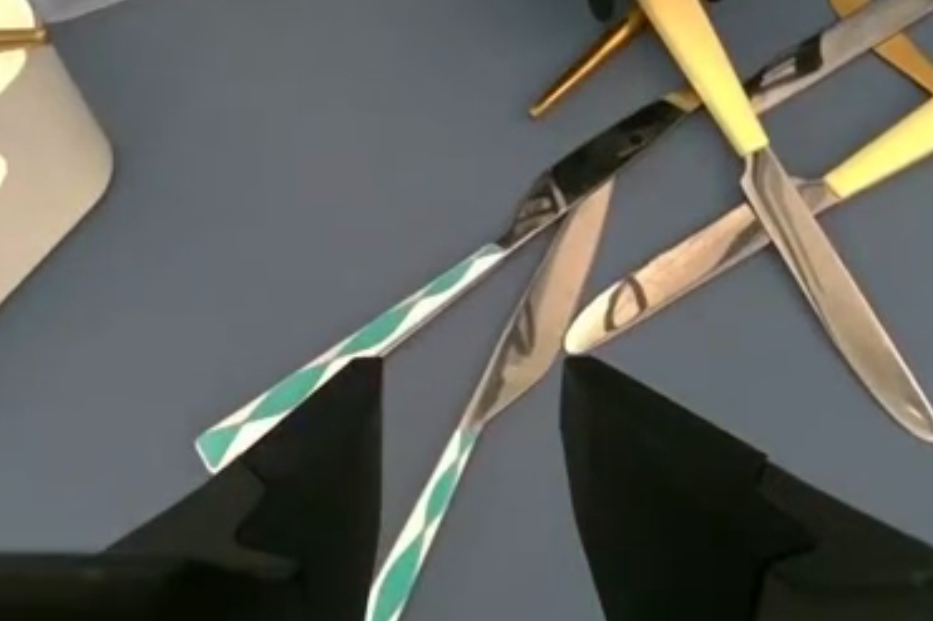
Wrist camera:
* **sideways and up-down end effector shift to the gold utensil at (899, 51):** Right 17.7 cm and up 2.1 cm
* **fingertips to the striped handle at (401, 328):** 16.3 cm
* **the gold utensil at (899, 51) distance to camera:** 30.1 cm
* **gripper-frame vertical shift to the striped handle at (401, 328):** Down 6.3 cm
